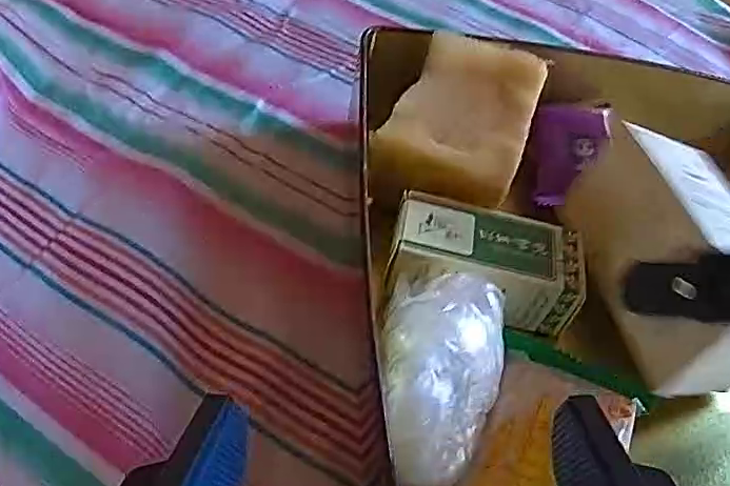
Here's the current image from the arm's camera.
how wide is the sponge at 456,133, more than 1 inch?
yes
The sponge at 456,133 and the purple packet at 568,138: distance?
2.6 inches
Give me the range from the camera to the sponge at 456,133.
9.8 inches
